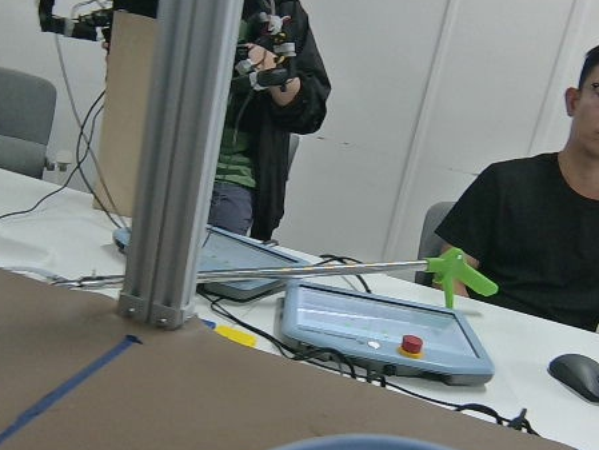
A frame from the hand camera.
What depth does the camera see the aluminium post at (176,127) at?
53.4 centimetres
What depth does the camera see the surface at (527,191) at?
140.7 centimetres
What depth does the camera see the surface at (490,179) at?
143.7 centimetres
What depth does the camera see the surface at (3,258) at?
91.4 centimetres
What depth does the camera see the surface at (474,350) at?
88.4 centimetres
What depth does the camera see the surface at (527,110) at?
228.8 centimetres
